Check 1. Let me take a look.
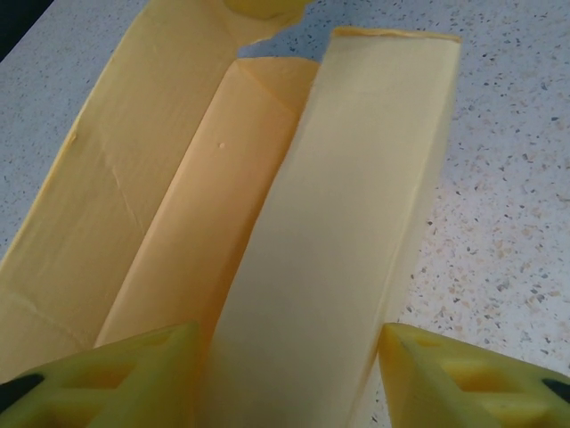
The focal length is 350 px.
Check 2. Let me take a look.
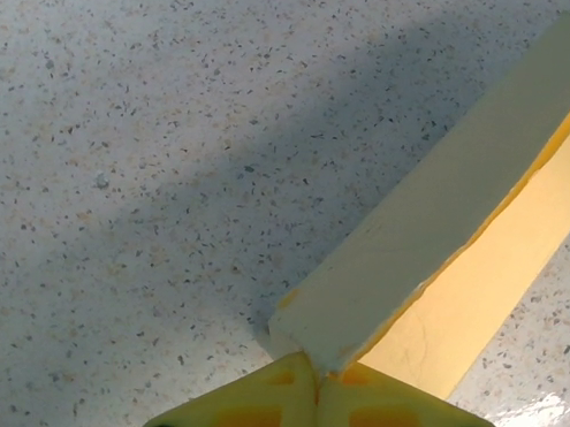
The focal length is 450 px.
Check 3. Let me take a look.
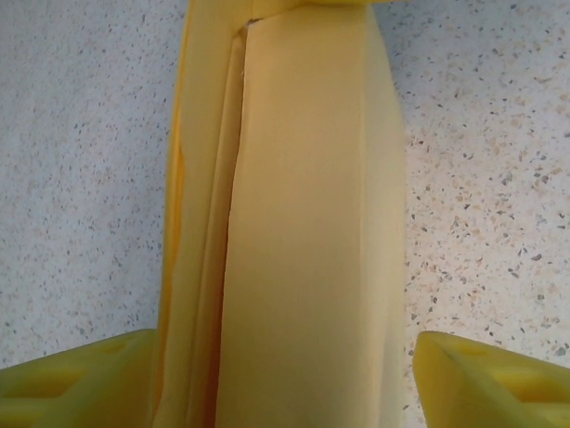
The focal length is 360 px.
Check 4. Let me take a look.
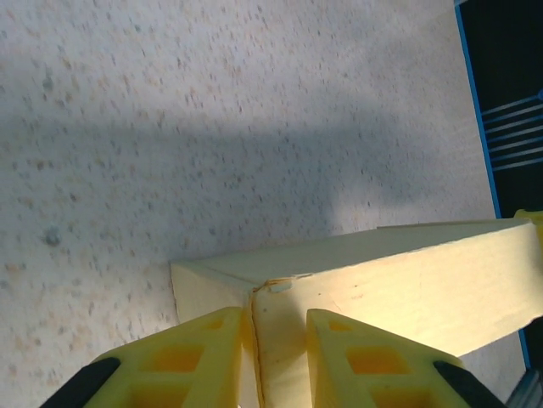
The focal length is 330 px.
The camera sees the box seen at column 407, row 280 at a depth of 11.7 centimeters.
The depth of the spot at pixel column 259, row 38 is 25.2 centimeters.
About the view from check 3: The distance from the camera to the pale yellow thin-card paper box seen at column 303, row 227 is 9.4 centimeters.
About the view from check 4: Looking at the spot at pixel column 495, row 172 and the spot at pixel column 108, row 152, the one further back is the spot at pixel column 495, row 172.
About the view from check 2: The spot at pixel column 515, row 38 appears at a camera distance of 26.2 centimeters.
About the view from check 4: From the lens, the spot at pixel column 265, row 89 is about 24.8 centimeters away.
